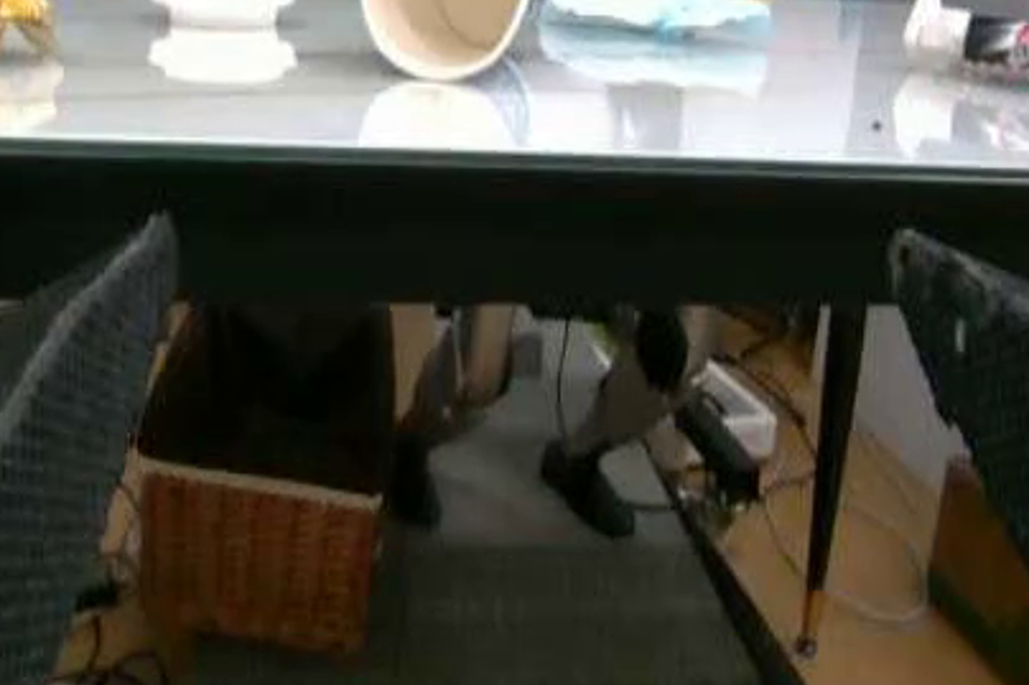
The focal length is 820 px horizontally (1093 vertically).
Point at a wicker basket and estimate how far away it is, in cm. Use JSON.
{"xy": [255, 558], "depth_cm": 103.8}
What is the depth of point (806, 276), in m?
0.311
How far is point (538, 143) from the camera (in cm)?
29.0
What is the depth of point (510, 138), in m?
0.293
